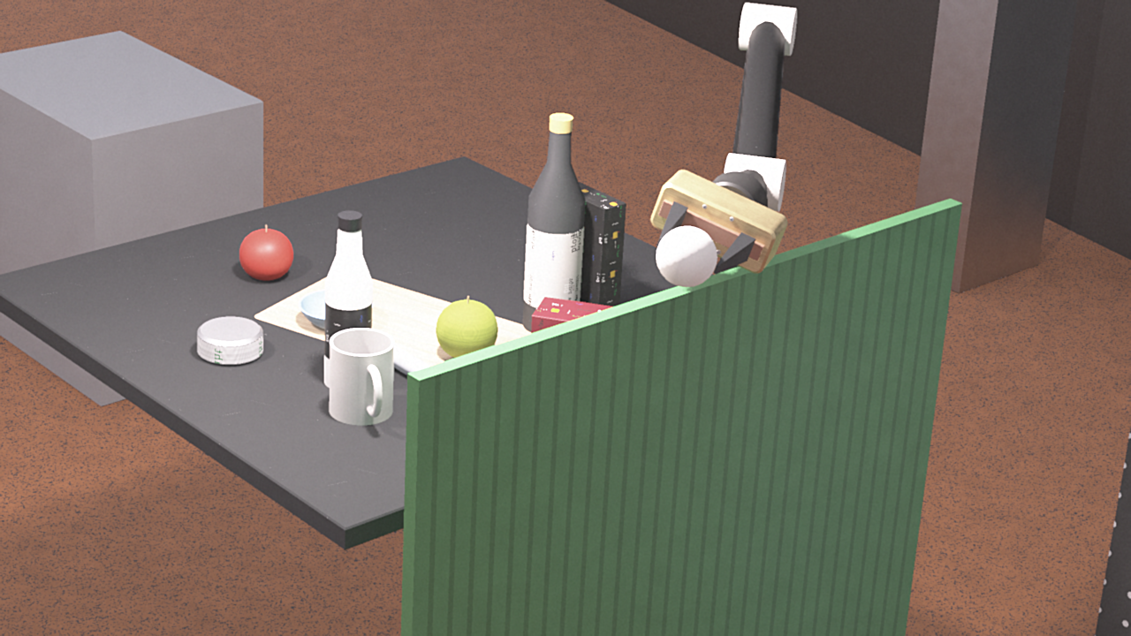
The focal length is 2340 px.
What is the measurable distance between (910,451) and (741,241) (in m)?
0.627

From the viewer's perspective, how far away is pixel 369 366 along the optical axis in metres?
2.860

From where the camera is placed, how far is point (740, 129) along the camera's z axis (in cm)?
289.2

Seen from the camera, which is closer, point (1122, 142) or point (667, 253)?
point (667, 253)

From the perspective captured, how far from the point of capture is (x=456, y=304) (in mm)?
3057

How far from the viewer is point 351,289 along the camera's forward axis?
9.572ft

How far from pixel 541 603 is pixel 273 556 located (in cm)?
162.3

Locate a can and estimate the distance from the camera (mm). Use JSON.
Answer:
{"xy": [230, 341], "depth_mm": 3011}

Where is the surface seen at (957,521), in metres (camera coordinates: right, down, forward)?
(0.756, 0.393, 4.507)

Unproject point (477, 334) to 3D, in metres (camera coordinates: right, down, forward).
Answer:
(-0.114, 0.021, 3.035)

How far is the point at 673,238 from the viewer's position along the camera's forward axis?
100.28 inches

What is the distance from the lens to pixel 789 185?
609.3 centimetres

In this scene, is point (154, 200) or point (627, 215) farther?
point (627, 215)

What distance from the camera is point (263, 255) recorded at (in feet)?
10.611

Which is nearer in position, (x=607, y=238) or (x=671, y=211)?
(x=671, y=211)

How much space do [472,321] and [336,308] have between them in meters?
0.197

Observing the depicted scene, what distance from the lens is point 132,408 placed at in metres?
4.759

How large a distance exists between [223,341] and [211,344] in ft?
0.054
